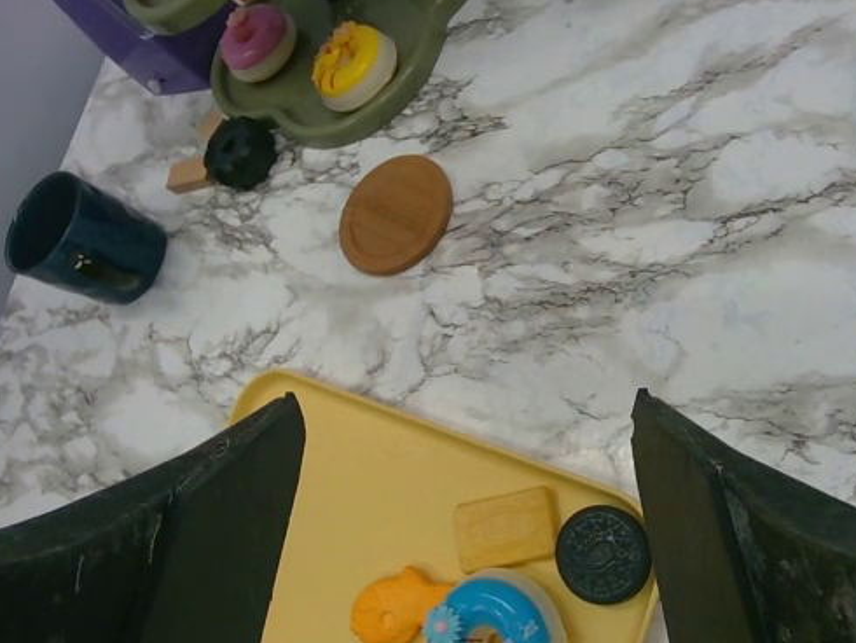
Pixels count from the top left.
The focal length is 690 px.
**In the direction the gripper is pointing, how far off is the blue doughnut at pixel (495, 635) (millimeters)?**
15 millimeters.

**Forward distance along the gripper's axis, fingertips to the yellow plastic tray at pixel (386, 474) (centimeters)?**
11.5 centimeters.

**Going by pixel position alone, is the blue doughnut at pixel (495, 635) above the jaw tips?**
No.

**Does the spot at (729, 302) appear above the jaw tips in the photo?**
Yes.

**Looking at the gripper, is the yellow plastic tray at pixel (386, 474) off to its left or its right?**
Left.

